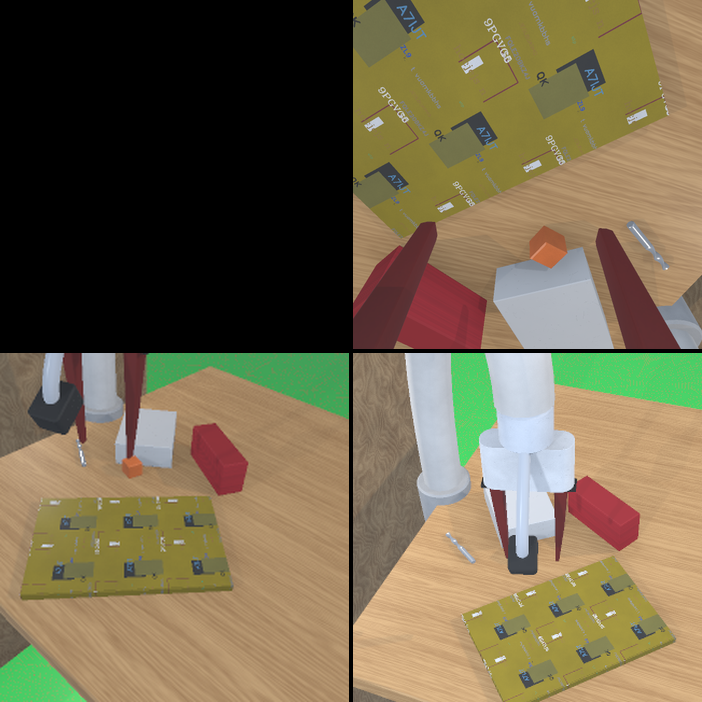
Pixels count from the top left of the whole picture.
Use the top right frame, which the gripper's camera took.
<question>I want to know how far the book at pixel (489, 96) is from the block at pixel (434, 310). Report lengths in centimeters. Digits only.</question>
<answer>19.9</answer>
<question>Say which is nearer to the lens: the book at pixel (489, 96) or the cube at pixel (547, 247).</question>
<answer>book</answer>
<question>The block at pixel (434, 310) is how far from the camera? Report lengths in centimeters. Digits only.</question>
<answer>24.2</answer>
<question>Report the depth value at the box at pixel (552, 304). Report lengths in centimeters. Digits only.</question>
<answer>24.4</answer>
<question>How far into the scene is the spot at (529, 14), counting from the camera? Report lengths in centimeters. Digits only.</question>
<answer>15.4</answer>
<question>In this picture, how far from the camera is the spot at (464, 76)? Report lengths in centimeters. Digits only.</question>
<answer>17.0</answer>
